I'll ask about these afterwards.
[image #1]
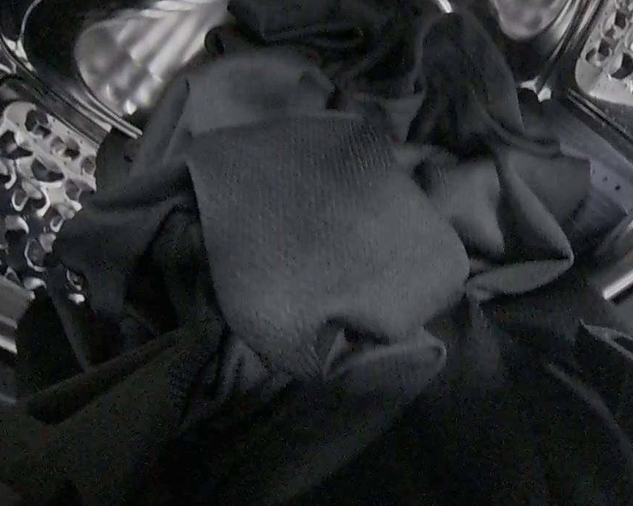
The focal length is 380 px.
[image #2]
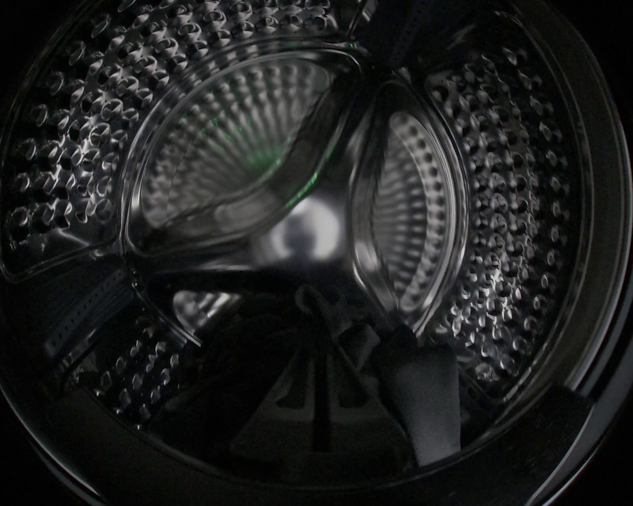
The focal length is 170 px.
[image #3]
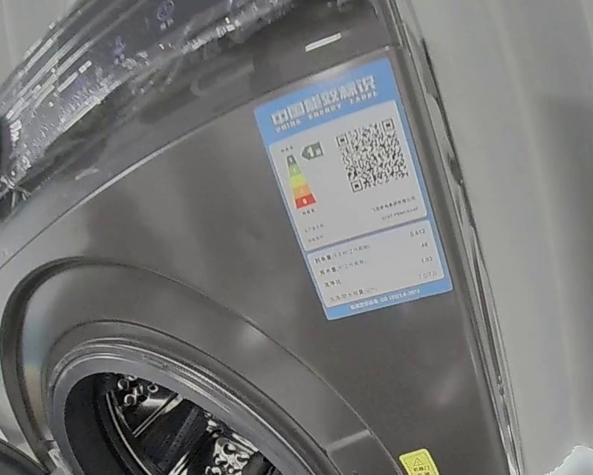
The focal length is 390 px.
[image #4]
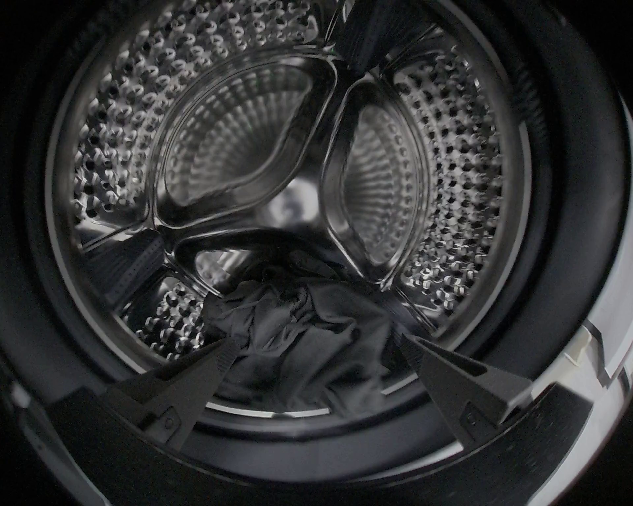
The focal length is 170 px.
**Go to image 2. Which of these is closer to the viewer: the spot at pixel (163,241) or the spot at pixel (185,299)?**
The spot at pixel (163,241)

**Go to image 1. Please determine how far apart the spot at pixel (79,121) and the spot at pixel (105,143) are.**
2.8 cm

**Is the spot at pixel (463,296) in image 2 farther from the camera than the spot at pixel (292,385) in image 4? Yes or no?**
Yes

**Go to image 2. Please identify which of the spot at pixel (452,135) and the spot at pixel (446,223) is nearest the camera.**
The spot at pixel (452,135)

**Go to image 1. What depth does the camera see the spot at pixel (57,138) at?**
24.5 cm

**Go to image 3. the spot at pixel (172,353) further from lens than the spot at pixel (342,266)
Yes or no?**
Yes

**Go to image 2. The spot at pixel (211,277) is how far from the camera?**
16.3 cm

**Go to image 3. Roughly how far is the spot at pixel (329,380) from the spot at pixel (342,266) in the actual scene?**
6.9 cm

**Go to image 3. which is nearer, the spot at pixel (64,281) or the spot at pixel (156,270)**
The spot at pixel (156,270)

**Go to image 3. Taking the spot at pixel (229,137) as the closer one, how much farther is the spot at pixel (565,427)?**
36.4 cm

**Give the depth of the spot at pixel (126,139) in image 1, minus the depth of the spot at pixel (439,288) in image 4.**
5.0 cm

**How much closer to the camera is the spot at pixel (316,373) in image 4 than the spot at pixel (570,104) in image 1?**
12.5 cm

